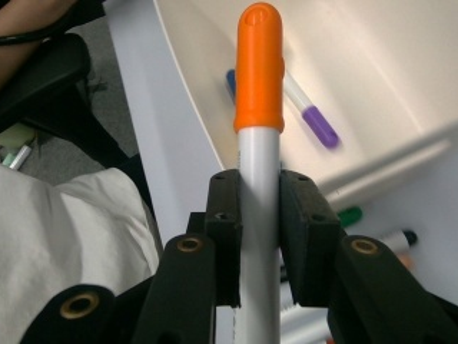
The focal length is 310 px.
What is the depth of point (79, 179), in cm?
51.2
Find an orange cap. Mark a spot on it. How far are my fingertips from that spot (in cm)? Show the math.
Where the fingertips would meet: pixel (251, 190), depth ~ 11.2 cm
Orange cap: pixel (258, 70), depth ~ 10.1 cm
Ahead = object depth - fingertip depth = 10.1 - 11.2 = -1.1 cm
Right of the fingertips ~ 0.1 cm
Down from the fingertips ~ -3.9 cm
Straight-line distance = sqrt(ahead**2 + right**2 + down**2) = sqrt((-1.1)**2 + 0.1**2 + (-3.9)**2) = 4.1 cm
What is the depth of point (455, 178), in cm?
27.0
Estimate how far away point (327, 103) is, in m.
0.32
